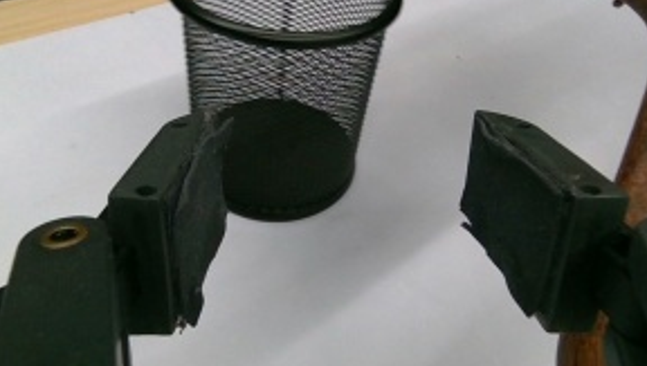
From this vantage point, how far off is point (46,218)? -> Looks like 8.4 inches.
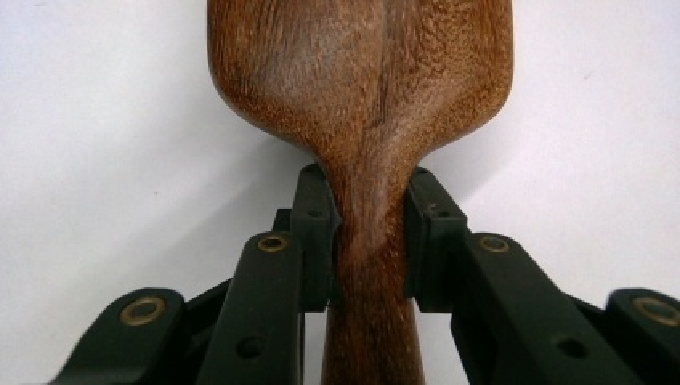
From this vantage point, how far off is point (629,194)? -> Looks like 5.6 inches.
